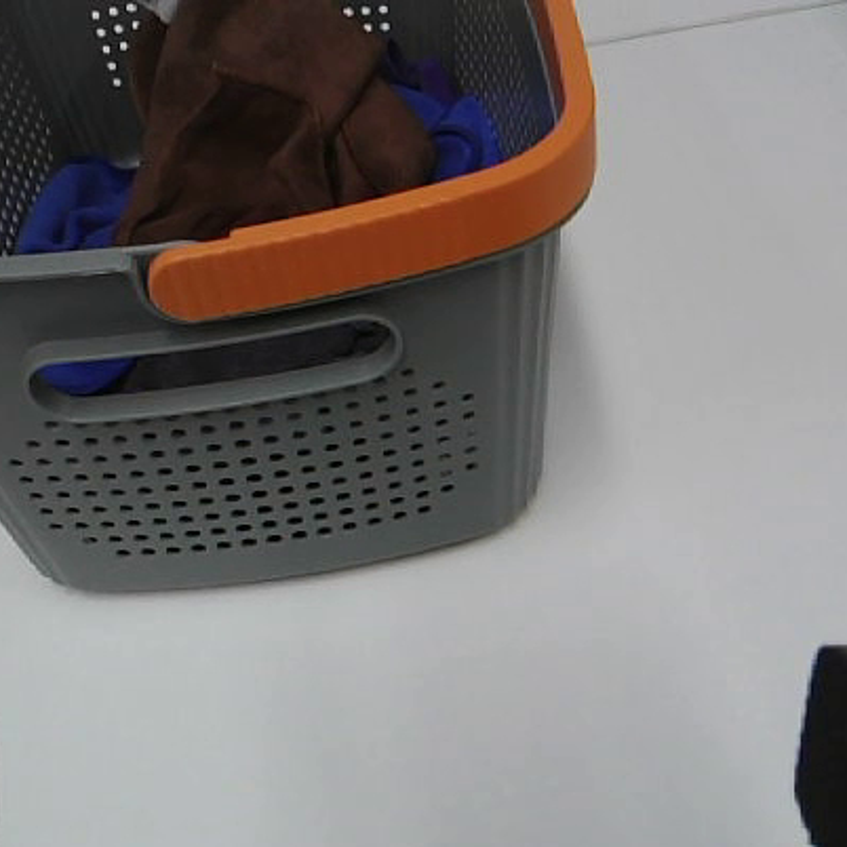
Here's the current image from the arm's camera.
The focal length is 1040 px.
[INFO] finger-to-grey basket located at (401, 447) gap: 26.5 cm
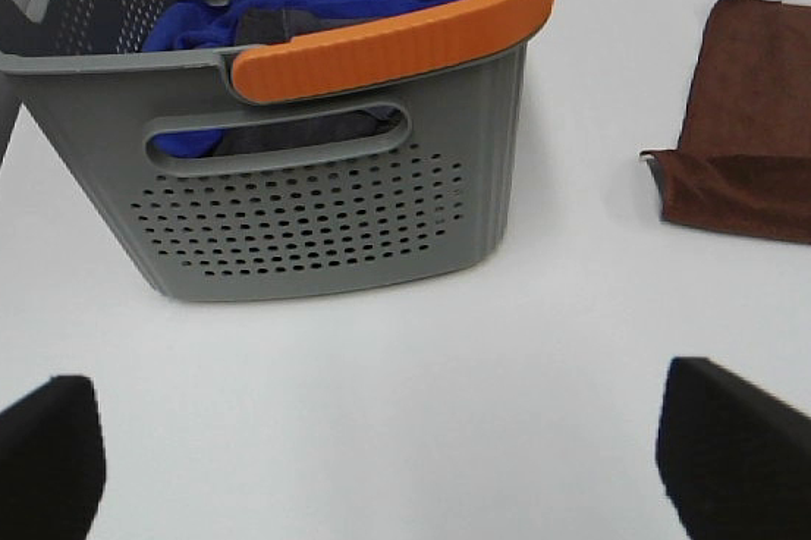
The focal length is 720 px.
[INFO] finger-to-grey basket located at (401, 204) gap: 26.1 cm
